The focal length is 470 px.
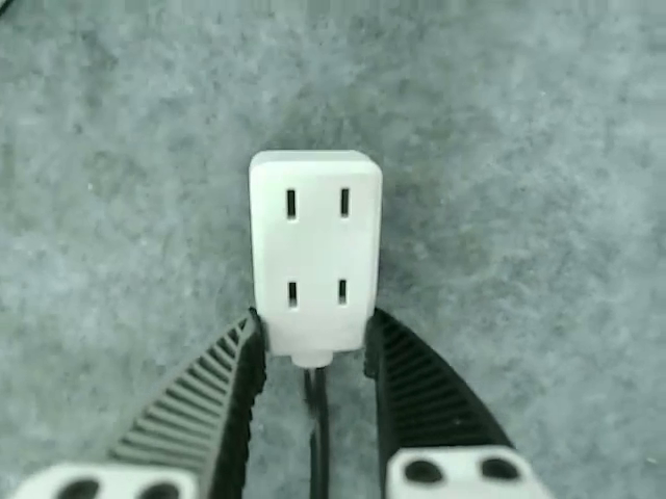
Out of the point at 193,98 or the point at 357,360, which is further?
the point at 357,360

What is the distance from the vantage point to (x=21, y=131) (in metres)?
0.099

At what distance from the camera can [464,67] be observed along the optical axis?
0.346ft

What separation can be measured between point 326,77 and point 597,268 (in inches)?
3.30

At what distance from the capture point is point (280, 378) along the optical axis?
0.121 meters

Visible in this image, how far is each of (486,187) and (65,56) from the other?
3.80 inches

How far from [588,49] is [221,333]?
10.5 centimetres

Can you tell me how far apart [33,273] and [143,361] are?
0.103 feet

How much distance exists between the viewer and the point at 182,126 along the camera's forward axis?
10.2 cm

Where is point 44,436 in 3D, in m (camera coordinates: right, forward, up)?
(-0.068, 0.115, -0.047)

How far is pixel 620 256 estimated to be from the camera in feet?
0.399

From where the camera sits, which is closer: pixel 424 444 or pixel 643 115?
pixel 424 444

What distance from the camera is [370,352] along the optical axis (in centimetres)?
10.8

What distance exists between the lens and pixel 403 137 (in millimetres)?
108

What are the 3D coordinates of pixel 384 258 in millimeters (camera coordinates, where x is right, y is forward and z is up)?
(15, 117, -4)

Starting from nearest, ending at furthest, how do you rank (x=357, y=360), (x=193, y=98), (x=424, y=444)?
(x=424, y=444), (x=193, y=98), (x=357, y=360)

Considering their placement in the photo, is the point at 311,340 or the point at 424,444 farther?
the point at 311,340

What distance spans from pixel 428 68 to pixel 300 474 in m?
0.108

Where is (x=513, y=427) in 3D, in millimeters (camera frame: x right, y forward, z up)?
(53, 133, -51)

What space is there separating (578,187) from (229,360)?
0.092 metres

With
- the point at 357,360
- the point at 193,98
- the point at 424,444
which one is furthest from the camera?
the point at 357,360

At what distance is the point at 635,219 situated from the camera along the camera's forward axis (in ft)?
0.391

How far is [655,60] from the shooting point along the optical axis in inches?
4.26
